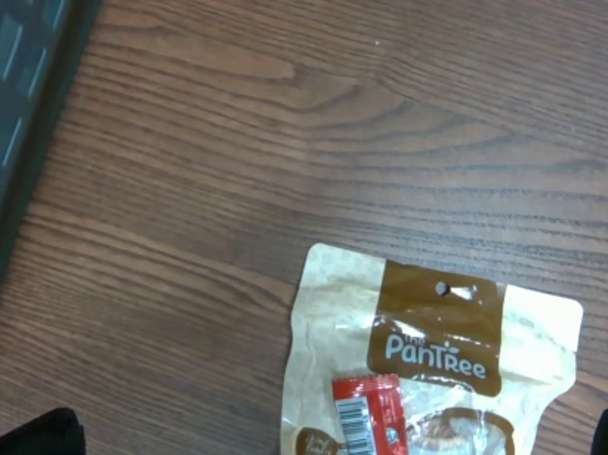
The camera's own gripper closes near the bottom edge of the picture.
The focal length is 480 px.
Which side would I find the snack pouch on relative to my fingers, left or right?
right

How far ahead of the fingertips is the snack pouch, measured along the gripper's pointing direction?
around 5.7 in

